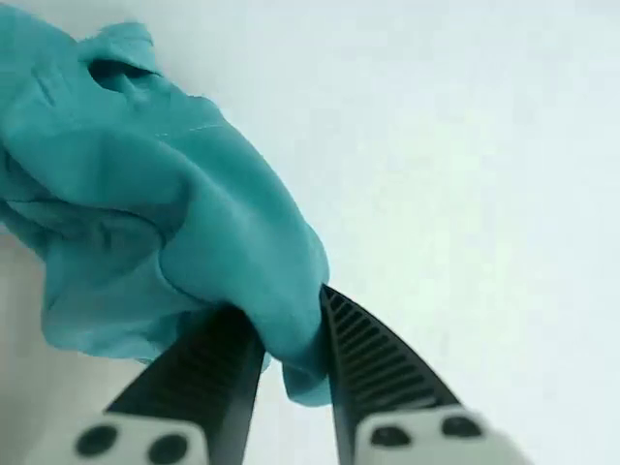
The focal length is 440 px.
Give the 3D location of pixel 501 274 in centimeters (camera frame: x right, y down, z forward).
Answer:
(11.1, 2.6, 26.8)

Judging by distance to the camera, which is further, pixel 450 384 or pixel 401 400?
pixel 450 384

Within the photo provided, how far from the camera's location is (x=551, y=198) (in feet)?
0.880

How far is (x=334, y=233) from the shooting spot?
255mm

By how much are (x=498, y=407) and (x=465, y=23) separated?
0.760ft

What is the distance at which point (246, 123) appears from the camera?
24.6cm

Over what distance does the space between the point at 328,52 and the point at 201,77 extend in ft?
0.237

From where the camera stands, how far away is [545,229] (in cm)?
26.9

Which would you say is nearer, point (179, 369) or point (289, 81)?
point (179, 369)

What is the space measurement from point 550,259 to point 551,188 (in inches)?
1.71

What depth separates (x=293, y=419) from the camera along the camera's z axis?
0.258 m

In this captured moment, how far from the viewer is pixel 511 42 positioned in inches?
10.15

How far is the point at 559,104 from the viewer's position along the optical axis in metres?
0.264

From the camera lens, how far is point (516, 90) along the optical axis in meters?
0.261

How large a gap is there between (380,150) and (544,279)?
0.427 ft

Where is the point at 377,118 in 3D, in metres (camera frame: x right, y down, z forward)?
(0.034, -0.066, 0.254)

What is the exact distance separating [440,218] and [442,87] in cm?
7.6

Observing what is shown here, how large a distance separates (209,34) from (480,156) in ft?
0.556

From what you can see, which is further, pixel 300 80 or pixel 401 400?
pixel 300 80

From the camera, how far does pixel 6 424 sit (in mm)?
241

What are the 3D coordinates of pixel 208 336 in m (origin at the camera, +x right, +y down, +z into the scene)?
(-0.027, 0.025, 0.107)
